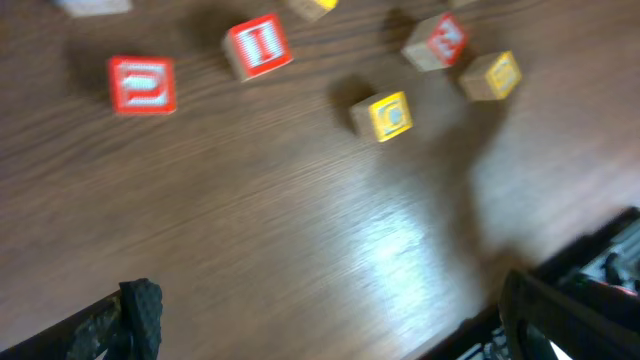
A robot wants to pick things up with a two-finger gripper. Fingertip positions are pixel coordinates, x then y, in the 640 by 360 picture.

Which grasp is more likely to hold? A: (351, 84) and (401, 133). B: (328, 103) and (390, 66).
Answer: A

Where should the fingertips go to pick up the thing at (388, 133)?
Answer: [[345, 150], [401, 85]]

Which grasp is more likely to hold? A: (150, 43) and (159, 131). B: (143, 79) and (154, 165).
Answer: A

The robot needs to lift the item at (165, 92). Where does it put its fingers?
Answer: [[96, 87], [191, 89]]

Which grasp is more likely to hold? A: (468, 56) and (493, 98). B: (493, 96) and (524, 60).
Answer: A

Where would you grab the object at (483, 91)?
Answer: [[472, 120], [490, 33]]

